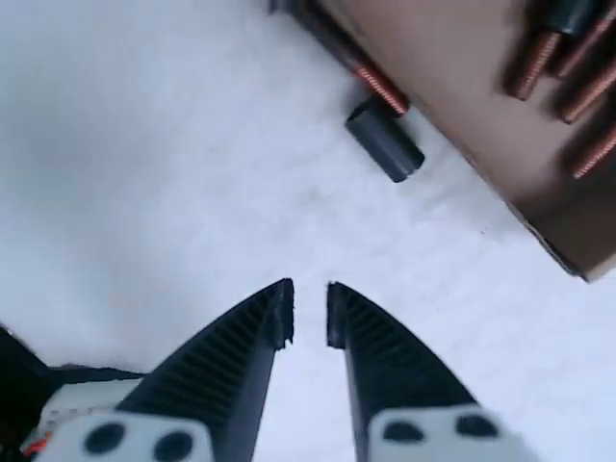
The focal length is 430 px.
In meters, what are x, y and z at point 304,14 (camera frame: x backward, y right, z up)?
(-0.165, -0.005, 0.082)

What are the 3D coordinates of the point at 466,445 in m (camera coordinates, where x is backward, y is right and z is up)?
(-0.073, 0.025, -0.036)

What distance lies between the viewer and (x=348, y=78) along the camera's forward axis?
0.18 metres

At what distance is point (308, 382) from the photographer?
24.4cm

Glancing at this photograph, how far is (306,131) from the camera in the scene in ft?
0.63

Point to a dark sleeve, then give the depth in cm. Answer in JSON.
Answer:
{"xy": [385, 144], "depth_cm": 17.9}

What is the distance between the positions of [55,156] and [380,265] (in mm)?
158

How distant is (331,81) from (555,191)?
113 millimetres

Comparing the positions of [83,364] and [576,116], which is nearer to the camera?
[576,116]

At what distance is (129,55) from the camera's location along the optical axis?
0.18 m

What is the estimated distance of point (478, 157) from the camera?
0.629 ft

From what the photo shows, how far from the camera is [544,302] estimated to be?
0.730 ft

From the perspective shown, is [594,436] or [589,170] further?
[594,436]

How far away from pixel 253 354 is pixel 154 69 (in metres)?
0.14

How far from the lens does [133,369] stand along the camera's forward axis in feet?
0.79

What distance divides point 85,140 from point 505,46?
0.595ft

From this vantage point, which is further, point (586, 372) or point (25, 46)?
point (586, 372)

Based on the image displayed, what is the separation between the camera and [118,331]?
0.758ft
